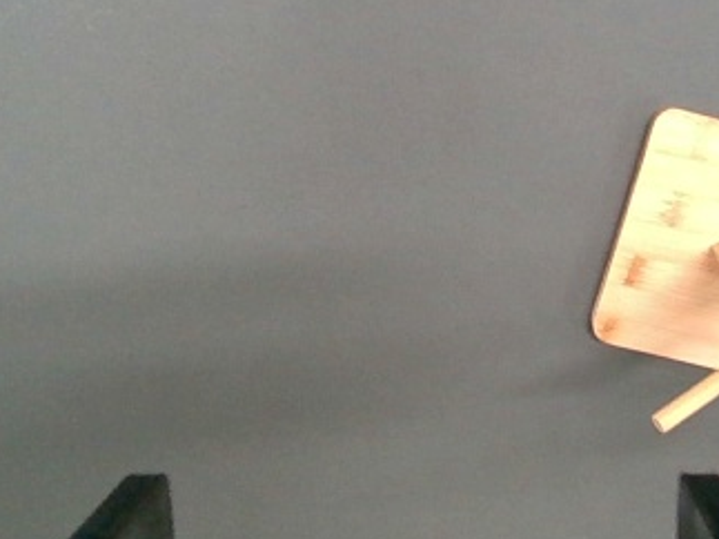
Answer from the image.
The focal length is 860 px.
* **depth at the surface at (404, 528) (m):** 0.634
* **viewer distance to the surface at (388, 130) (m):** 0.549
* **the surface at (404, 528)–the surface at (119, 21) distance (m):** 0.396
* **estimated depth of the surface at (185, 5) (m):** 0.541
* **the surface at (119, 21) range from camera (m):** 0.549
